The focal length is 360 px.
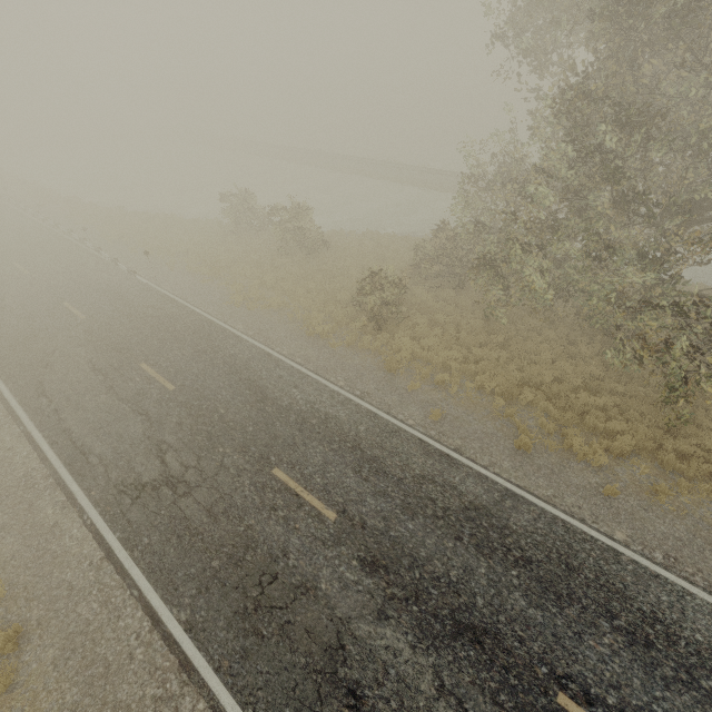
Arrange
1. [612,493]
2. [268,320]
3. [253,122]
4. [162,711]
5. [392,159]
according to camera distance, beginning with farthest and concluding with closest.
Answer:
[253,122], [392,159], [268,320], [612,493], [162,711]

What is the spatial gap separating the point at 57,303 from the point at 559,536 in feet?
72.1

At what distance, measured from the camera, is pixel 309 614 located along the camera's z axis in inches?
285

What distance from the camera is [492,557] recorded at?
8.06 m

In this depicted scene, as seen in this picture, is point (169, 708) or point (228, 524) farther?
point (228, 524)

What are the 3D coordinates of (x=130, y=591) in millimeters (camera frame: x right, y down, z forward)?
(-4894, 5112, 7734)

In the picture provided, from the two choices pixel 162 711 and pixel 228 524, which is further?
pixel 228 524

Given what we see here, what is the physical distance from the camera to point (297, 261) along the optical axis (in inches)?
830

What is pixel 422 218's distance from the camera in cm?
2884

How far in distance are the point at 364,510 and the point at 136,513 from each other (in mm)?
5731

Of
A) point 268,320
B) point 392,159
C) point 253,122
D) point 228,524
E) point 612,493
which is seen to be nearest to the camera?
point 228,524

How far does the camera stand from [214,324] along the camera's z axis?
1575 centimetres

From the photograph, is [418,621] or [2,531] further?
[2,531]

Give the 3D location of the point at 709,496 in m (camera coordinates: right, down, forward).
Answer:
(9.48, 3.78, 9.55)

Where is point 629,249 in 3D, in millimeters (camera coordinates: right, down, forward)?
(8343, -3246, 10875)

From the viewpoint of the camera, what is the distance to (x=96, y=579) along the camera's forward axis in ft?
26.1

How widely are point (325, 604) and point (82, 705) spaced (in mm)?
4513

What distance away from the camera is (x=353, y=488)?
9.39 m
